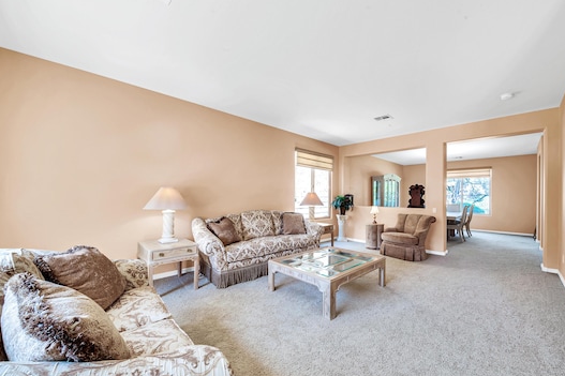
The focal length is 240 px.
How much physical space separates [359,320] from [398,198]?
795 centimetres

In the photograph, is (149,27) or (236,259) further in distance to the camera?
(236,259)

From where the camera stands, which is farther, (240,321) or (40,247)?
(40,247)

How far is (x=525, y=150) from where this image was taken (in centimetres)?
654

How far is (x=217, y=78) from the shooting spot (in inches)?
123

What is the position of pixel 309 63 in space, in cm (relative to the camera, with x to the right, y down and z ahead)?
(31, -135, 268)

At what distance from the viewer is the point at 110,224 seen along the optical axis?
3.22 meters

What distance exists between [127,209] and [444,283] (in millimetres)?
4396

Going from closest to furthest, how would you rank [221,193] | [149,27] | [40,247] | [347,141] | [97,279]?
[97,279] < [149,27] < [40,247] < [221,193] < [347,141]

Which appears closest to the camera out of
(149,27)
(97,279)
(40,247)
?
(97,279)

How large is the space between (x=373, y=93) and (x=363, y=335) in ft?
9.77

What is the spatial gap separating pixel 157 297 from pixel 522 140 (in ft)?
26.0

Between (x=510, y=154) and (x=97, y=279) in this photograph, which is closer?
(x=97, y=279)

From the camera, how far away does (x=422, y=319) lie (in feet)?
7.29

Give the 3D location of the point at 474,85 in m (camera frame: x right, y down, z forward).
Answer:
(2.45, -1.30, 2.94)

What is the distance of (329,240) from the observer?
6350 millimetres

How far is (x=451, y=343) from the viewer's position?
185 cm

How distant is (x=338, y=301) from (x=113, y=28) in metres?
3.46

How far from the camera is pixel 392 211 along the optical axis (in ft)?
18.8

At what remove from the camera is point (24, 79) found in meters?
2.81

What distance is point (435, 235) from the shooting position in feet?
15.6

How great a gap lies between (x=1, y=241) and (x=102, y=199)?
2.96ft

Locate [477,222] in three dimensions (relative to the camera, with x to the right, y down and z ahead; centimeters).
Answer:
(695, 121, 803)
